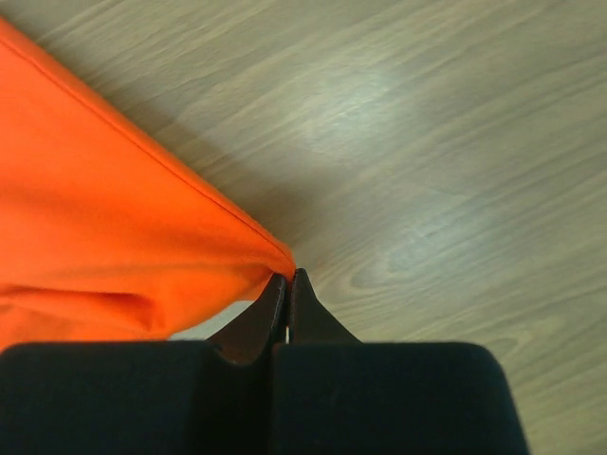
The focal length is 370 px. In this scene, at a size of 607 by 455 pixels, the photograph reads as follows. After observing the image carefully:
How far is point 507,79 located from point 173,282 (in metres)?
0.207

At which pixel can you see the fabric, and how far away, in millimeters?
(96, 228), 192 millimeters

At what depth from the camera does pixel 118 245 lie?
0.628ft

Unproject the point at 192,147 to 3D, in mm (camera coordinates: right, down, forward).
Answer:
(-63, -45, 205)

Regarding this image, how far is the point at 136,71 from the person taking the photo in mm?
199

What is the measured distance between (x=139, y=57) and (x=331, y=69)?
103mm

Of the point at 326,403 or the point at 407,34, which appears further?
the point at 407,34

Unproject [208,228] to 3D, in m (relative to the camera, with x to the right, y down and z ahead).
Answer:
(-0.050, 0.000, 0.190)

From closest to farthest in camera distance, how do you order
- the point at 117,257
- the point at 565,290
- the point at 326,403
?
the point at 326,403, the point at 117,257, the point at 565,290

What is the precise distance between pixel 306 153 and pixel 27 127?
0.144 meters

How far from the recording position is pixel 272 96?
0.655ft

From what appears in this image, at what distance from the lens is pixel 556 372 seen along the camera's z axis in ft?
0.726

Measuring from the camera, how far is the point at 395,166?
0.204 metres

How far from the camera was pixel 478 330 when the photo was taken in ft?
0.716

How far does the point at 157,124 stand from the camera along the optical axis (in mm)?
203

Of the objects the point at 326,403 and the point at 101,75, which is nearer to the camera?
the point at 326,403

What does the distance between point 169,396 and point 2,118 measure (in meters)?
0.221

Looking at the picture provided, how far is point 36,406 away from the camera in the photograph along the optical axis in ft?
0.101
